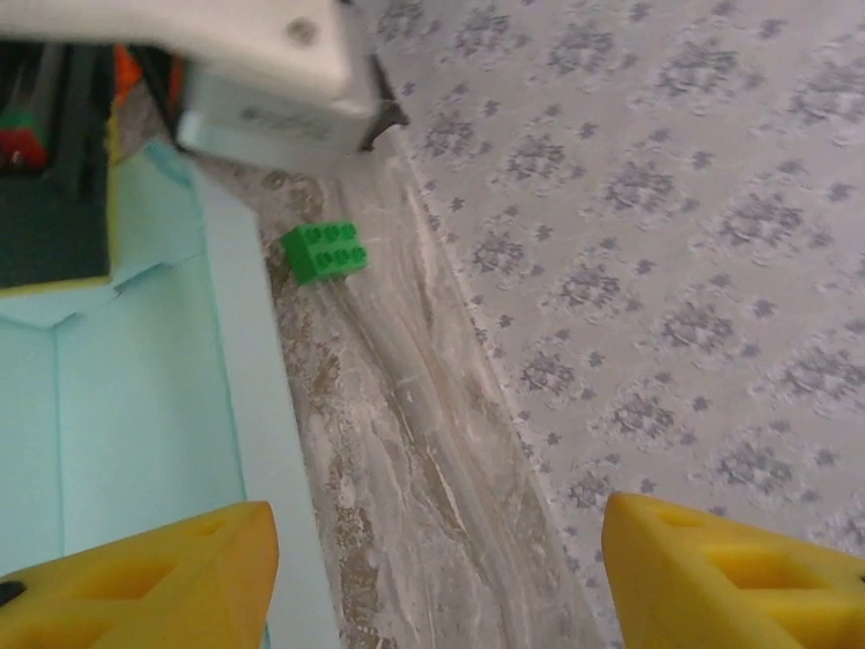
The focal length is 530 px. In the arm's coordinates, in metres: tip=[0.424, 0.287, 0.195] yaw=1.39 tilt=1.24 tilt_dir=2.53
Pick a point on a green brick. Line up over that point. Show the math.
Green brick: at (322, 250)
Going straight down, the gripper lands at: (61, 604)
Error right in the picture ≈ 0.067 m
Error up in the picture ≈ 0.194 m
Picture right, in the arm's axes = (cos(yaw), sin(yaw)) = (cos(1.39), sin(1.39)) = (0.180, 0.984)
Picture up, in the arm's axes = (-sin(yaw), cos(yaw)) = (-0.984, 0.180)
Move = error right × picture right + error up × picture up = 0.067 × (0.180, 0.984) + 0.194 × (-0.984, 0.180) = (-0.179, 0.101) m
Goal = tip + move = (0.424, 0.287) + (-0.179, 0.101) = (0.245, 0.388) m
Length of the move = √((-0.179)² + 0.101²) = 0.206 m
Lined up before the move (within 0.02 m)? 0.206 ≥ 0.02, so no
